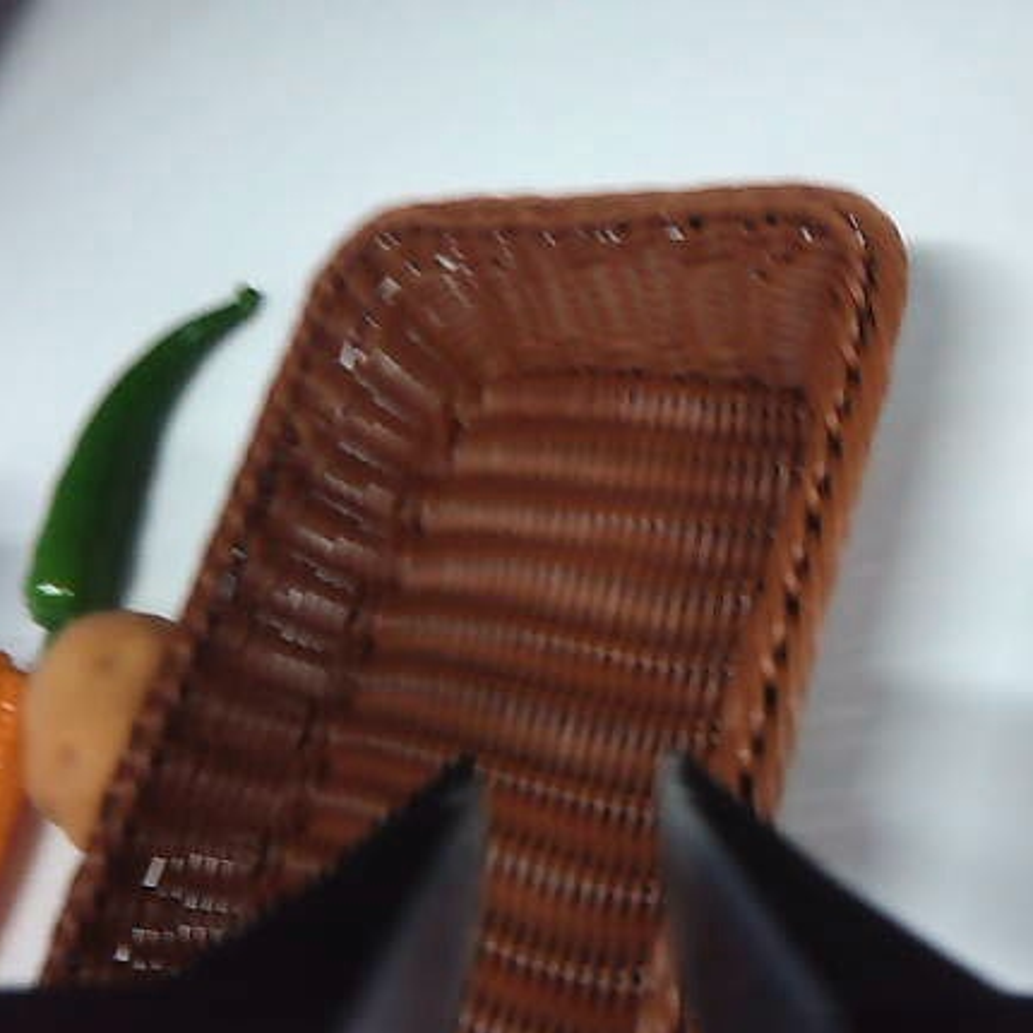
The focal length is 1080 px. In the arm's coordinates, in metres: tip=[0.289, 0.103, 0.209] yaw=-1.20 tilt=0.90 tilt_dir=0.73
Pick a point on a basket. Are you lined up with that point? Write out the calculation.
Basket: pixel (556, 604)
Spot straight below the gripper: (863, 987)
Offset right in the image ≈ -0.083 m
Offset up in the image ≈ 0.117 m
Image right, in the arm's axes = (cos(yaw), sin(yaw)) = (cos(-1.20), sin(-1.20)) = (0.362, -0.932)
Image up, in the arm's axes = (-sin(yaw), cos(yaw)) = (0.932, 0.362)
Move = offset right × image right + offset up × image up = -0.083 × (0.362, -0.932) + 0.117 × (0.932, 0.362) = (0.079, 0.120) m
New position = tip + move = (0.289, 0.103) + (0.079, 0.120) = (0.368, 0.223) m
Length of the move = √(0.079² + 0.120²) = 0.144 m
Lined up (within 0.02 m)? 0.144 ≥ 0.02, so no
